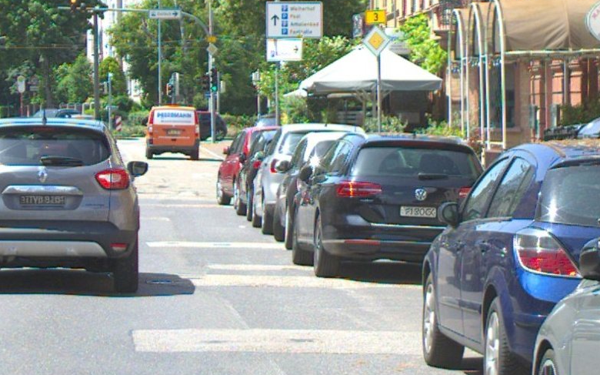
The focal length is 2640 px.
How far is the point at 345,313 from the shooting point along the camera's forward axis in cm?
2232

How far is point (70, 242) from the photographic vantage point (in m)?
22.8

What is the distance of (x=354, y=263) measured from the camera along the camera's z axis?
2609 centimetres

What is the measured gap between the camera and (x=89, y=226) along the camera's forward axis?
74.8 feet

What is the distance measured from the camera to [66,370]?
16620 mm

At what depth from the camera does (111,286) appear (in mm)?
25343

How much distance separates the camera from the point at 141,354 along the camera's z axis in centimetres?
1797

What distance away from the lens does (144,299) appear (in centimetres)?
2323

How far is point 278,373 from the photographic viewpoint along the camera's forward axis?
16.7 meters
